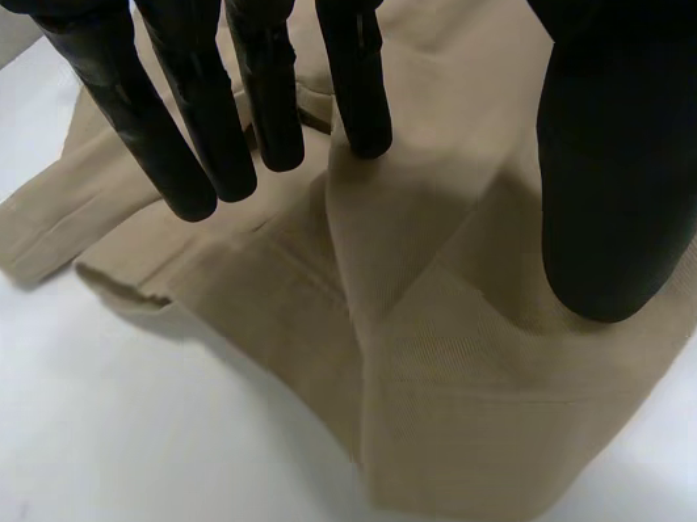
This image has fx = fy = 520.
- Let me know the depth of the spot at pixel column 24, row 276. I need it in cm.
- Roughly 27.7 cm from the viewpoint.
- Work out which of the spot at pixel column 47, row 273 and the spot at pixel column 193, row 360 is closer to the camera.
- Looks like the spot at pixel column 193, row 360.
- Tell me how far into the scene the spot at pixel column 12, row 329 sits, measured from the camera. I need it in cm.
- The camera is 26.0 cm from the spot at pixel column 12, row 329.
